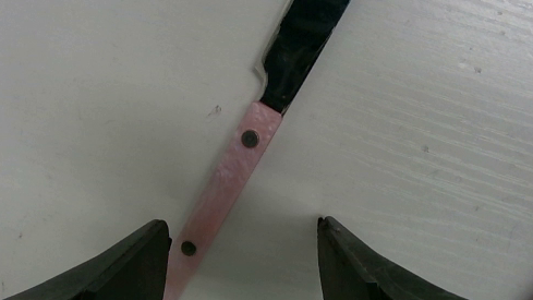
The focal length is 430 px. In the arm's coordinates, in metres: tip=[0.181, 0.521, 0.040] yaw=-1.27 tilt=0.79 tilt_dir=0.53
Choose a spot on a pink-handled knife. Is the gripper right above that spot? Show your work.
Pink-handled knife: pixel (234, 182)
Going straight down, the gripper lands at: (248, 223)
Offset right in the image ~ -0.004 m
Offset up in the image ~ 0.015 m
Image right, in the arm's axes = (cos(yaw), sin(yaw)) = (cos(-1.27), sin(-1.27)) = (0.296, -0.955)
Image up, in the arm's axes = (-sin(yaw), cos(yaw)) = (0.955, 0.296)
Move = offset right * image right + offset up * image up = -0.004 * (0.296, -0.955) + 0.015 * (0.955, 0.296) = (0.013, 0.008) m
Target = tip + move = (0.181, 0.521) + (0.013, 0.008) = (0.194, 0.529) m
Length of the move = sqrt(0.013**2 + 0.008**2) = 0.015 m
Lined up (within 0.02 m)? 0.015 < 0.02, so yes
